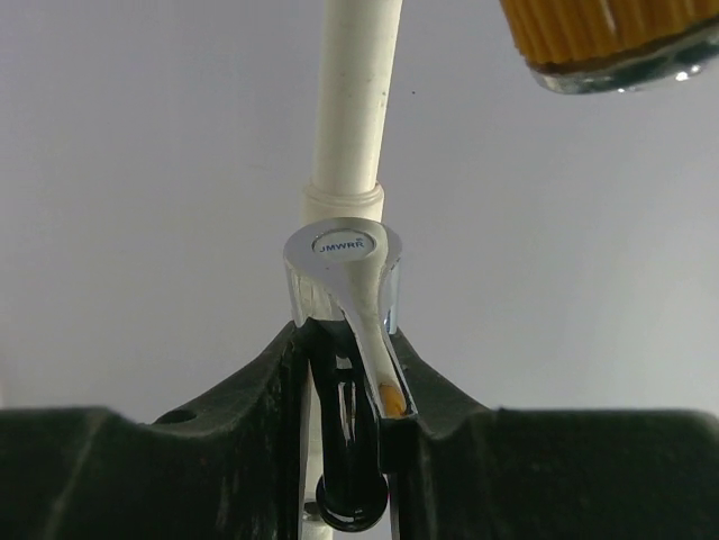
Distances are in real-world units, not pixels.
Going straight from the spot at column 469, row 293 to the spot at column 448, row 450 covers 560 millimetres.
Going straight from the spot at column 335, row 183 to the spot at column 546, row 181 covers 446 millimetres.
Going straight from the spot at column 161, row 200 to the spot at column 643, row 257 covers 620 millimetres.
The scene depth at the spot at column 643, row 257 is 594 millimetres.
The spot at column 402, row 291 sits 574 millimetres from the camera.
